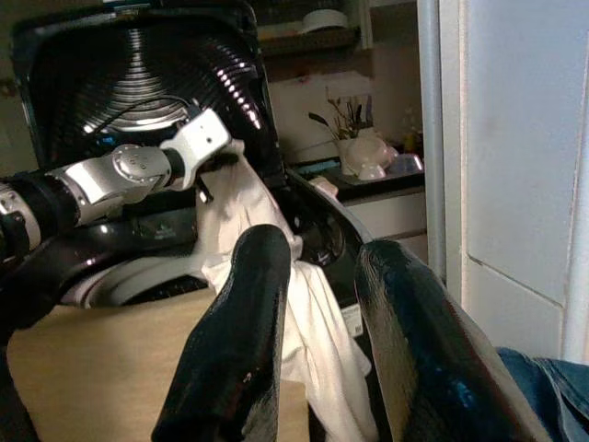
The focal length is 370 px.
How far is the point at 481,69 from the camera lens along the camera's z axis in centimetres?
29.7

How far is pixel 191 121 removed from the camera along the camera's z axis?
0.405m

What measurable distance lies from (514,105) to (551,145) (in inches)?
1.63

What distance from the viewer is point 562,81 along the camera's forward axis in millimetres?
232

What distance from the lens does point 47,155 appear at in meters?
0.627

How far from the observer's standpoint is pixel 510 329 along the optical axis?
14.65 inches

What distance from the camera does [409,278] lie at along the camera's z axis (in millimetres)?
75

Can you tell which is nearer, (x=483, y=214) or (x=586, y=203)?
(x=586, y=203)

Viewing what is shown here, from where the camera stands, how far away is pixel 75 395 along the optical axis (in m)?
0.444

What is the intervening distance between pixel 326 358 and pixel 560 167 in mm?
327

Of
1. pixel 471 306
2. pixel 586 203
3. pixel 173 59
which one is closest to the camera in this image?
pixel 586 203

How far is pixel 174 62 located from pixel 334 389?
1.981ft

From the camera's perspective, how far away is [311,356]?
18.15 inches

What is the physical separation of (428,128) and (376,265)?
1.066ft

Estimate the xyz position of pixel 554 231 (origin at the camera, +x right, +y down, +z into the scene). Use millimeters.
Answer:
(195, 11, 279)

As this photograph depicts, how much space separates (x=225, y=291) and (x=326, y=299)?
413mm

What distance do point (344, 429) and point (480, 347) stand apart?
451 mm

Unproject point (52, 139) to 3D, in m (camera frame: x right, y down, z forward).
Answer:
(-0.420, -0.133, 0.630)

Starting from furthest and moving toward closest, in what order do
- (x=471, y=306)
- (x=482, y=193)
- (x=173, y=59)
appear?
(x=173, y=59), (x=471, y=306), (x=482, y=193)

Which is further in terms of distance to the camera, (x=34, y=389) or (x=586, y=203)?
(x=34, y=389)

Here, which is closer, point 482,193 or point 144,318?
point 482,193

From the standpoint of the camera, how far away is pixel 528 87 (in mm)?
257

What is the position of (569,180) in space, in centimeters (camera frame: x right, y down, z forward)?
(18.4, -2.4, 24.9)
